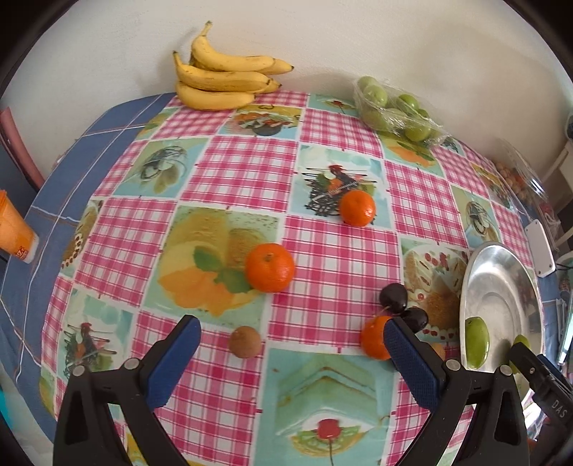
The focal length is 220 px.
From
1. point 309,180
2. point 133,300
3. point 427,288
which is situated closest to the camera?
point 133,300

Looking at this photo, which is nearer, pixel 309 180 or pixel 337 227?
pixel 337 227

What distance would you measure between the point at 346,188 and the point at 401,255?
0.100 meters

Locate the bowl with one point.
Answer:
(501, 280)

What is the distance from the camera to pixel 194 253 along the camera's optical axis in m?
0.195

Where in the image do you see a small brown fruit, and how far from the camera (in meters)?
(244, 341), 0.147 meters

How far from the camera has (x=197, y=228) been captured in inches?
8.15

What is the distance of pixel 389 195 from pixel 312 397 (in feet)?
0.769

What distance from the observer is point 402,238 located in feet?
0.722

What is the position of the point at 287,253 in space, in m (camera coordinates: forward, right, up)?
(0.172, -0.003, -0.001)

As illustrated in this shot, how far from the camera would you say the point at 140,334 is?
155 mm

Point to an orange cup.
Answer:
(14, 233)

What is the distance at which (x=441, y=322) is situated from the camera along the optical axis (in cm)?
18.1

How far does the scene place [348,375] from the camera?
0.516 ft

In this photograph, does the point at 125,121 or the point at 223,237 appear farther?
the point at 125,121

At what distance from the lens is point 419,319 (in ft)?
0.515

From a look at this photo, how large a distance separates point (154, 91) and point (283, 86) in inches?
13.02

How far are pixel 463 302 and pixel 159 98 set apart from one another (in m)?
0.654

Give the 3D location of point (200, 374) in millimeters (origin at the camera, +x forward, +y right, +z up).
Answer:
(148, -74, -99)

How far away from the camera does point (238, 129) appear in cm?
28.0
